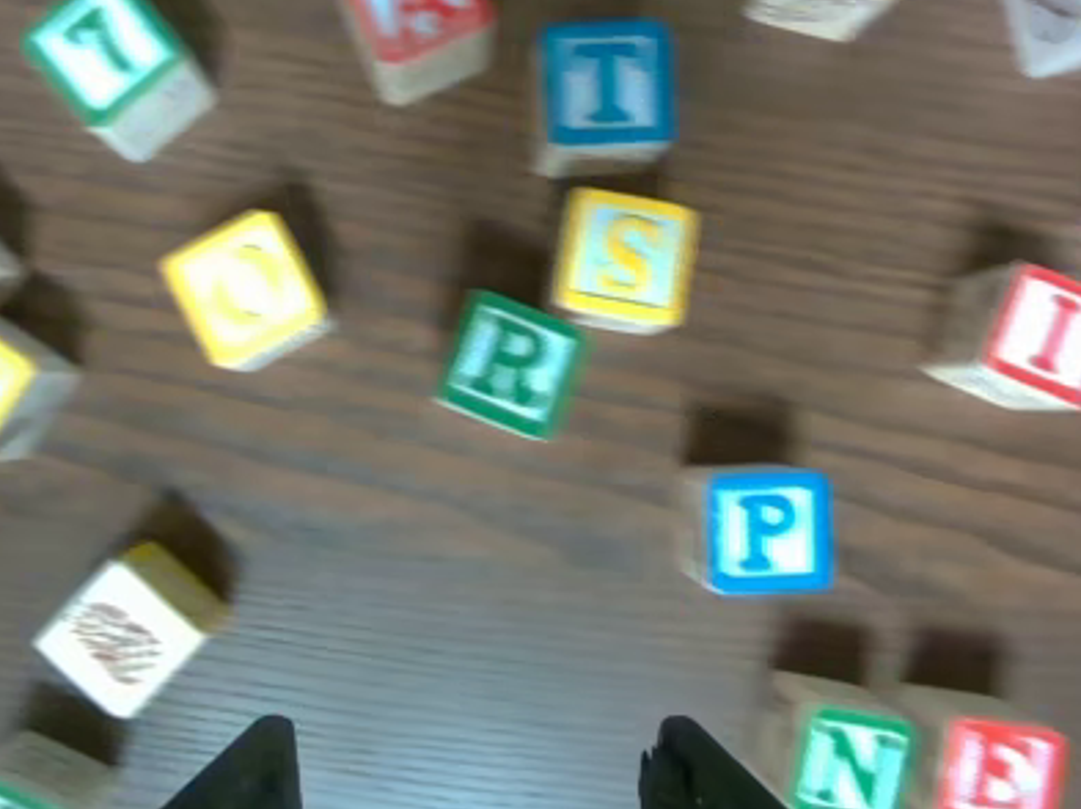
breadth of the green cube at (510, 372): 0.031 m
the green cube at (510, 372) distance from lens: 0.222 m
